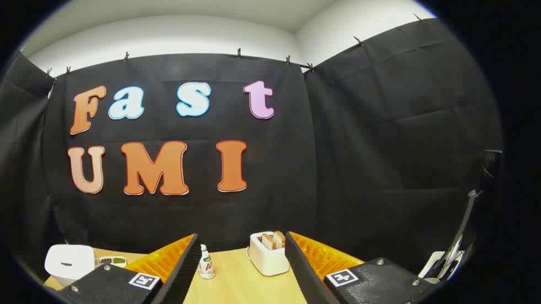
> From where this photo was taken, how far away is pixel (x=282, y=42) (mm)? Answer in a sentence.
The distance between the lens and pixel (x=282, y=42) is 1520 mm.
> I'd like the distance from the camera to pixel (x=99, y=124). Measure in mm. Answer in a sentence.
Seen from the camera, pixel (x=99, y=124) lies at a depth of 622 mm.
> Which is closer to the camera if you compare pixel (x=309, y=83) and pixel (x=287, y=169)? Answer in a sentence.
Looking at pixel (x=309, y=83) and pixel (x=287, y=169), what sits nearer the lens is pixel (x=287, y=169).
